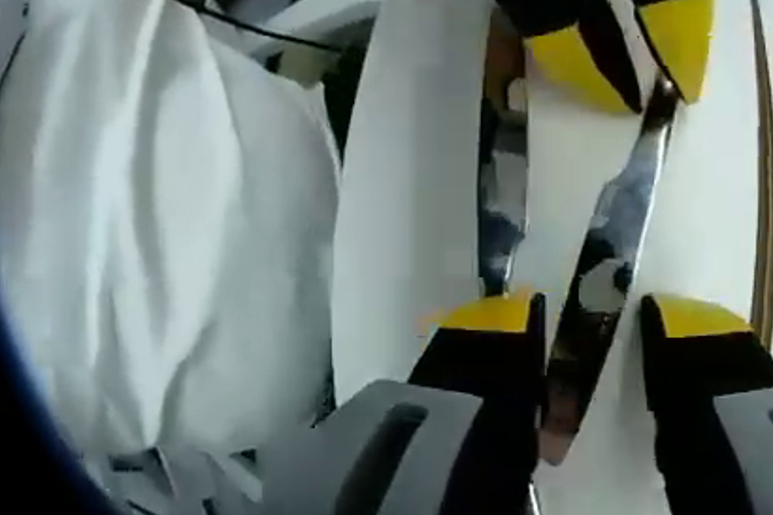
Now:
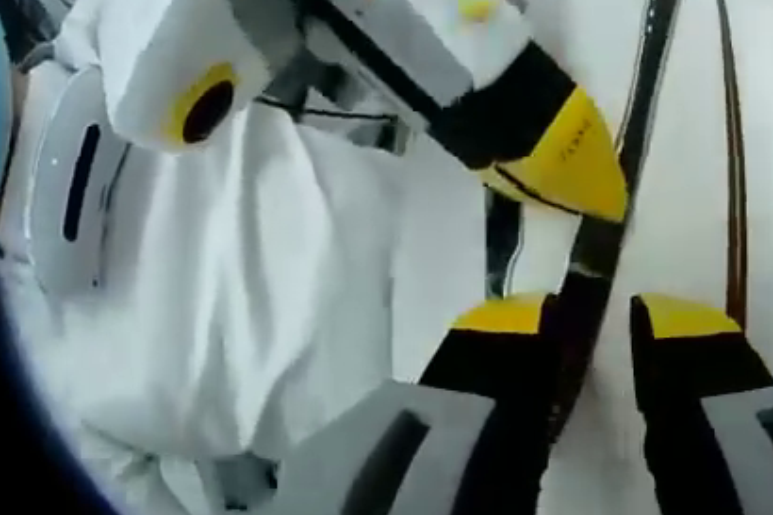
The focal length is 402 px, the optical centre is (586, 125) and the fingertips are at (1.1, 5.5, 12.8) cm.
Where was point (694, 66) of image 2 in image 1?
[729, 62]
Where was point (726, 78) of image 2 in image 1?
[760, 81]
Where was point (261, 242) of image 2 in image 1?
[156, 181]
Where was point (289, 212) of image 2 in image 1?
[195, 145]
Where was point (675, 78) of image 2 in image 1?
[713, 70]
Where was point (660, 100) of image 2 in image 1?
[702, 89]
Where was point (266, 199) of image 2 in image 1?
[168, 126]
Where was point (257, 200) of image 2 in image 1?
[157, 126]
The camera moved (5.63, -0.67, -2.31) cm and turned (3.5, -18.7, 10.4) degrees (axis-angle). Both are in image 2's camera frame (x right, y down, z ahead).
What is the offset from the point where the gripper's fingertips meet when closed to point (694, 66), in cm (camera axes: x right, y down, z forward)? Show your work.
Match in image 1: (729, 62)
Lens distortion: small
Corrected for the turn = (729, 62) rotated by (-3.5, 18.7, -10.4) degrees = (884, 35)
Parallax in x = 884 − 694 = 190 px
Pixels from centre = 884 − 586 = 298 px
Depth = (focal length × move right − pixels from centre × move ahead) / parallax = (402 × 5.63 − 298 × (-2.31)) / 190 = (2263.26 − (-688.38)) / 190 = 2951.64 / 190 = 15.5 cm
Right of the camera ≈ 4.3 cm
Down from the camera ≈ -2.4 cm
Offset = (right, down, depth) − fingertips = (4.3, -2.4, 15.5) − (1.1, 5.5, 12.8) = (3.2, -7.9, 2.7) cm
Between the fingers? no
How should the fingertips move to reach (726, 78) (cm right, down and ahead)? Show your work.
Match in image 1: (760, 81)
Lens distortion: small
Corrected for the turn = (760, 81) rotated by (-3.5, 18.7, -10.4) degrees = (934, 47)
Parallax in x = 934 − 726 = 208 px
Pixels from centre = 934 − 586 = 348 px
Depth = (focal length × move right − pixels from centre × move ahead) / parallax = (402 × 5.63 − 348 × (-2.31)) / 208 = (2263.26 − (-803.88)) / 208 = 3067.14 / 208 = 14.7 cm
Right of the camera ≈ 5.4 cm
Down from the camera ≈ -1.8 cm
Offset = (right, down, depth) − fingertips = (5.4, -1.8, 14.7) − (1.1, 5.5, 12.8) = (4.3, -7.3, 1.9) cm
Between the fingers? no
